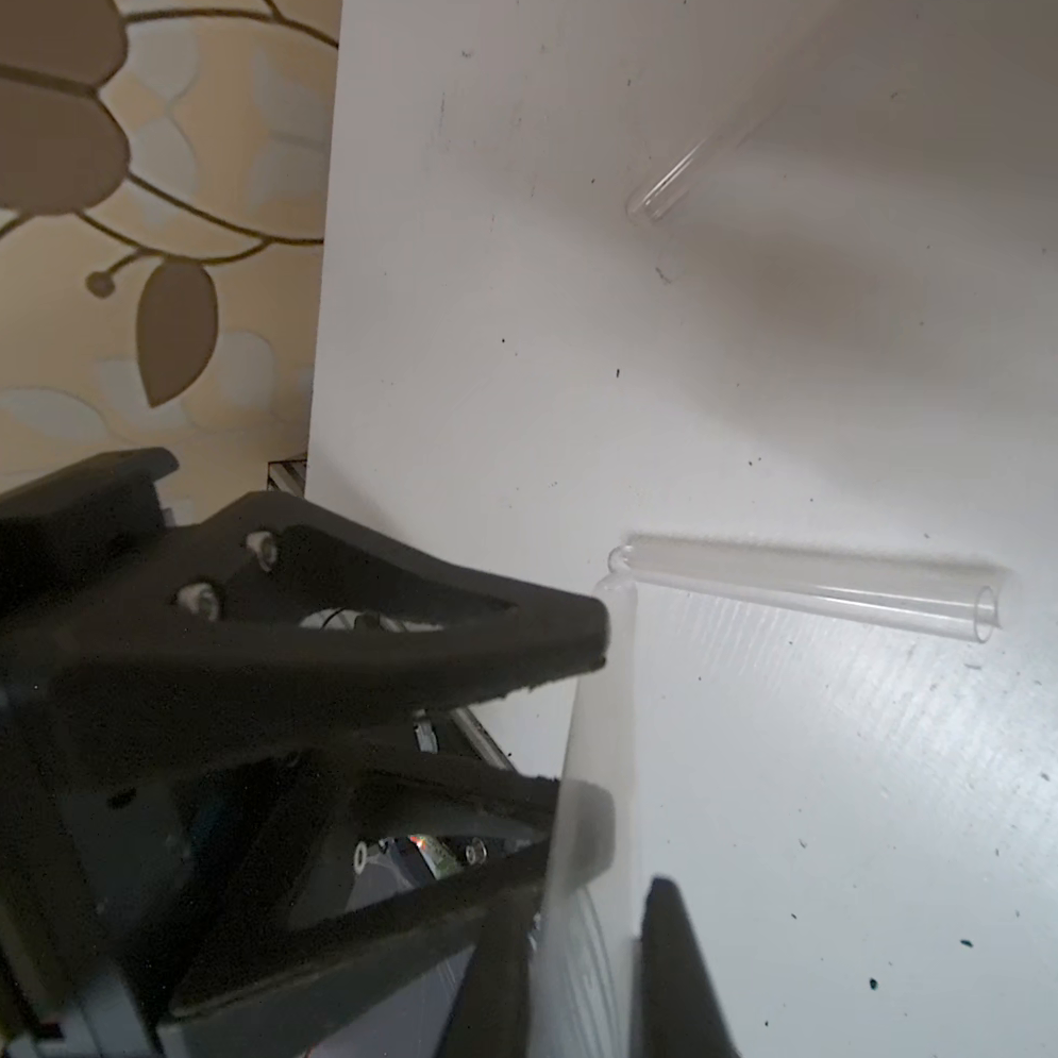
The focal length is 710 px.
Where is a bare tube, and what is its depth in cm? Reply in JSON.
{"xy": [871, 589], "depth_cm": 22.5}
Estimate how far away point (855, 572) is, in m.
0.228
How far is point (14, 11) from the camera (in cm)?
41.3
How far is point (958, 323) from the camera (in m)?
0.198
